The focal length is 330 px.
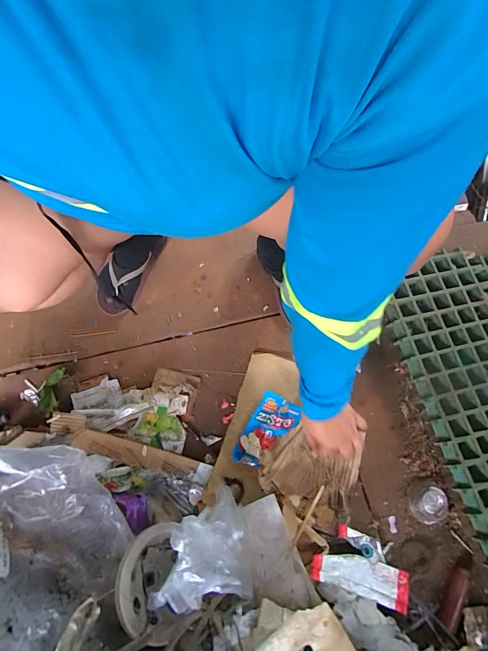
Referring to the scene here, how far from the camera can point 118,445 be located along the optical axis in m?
0.58

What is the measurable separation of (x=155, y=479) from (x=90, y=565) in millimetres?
149

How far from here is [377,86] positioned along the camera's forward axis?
0.12m

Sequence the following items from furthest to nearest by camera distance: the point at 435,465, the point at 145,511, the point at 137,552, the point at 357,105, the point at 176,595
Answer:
the point at 435,465 → the point at 145,511 → the point at 137,552 → the point at 176,595 → the point at 357,105

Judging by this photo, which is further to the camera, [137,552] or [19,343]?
[19,343]

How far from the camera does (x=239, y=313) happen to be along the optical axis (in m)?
0.71

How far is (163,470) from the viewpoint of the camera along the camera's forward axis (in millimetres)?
598

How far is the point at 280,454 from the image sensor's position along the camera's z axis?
548mm

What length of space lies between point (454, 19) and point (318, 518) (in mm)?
650

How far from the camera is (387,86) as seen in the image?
122mm

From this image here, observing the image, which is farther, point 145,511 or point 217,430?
point 217,430

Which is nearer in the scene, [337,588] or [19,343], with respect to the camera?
[337,588]

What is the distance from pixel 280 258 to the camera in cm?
64.6

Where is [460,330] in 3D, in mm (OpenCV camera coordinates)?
(416, 10, 637)

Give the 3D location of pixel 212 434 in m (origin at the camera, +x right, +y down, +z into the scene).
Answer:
(-0.060, 0.207, 0.631)

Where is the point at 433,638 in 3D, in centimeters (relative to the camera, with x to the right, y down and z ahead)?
(31.1, 51.4, 54.4)

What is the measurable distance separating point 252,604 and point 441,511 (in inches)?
14.03

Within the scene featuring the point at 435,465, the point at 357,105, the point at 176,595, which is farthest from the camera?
the point at 435,465

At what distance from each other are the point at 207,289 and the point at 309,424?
36.7 cm

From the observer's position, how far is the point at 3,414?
61.4 centimetres

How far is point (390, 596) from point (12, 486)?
0.60 m

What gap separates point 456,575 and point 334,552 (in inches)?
8.18

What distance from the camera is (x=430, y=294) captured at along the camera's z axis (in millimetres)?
651
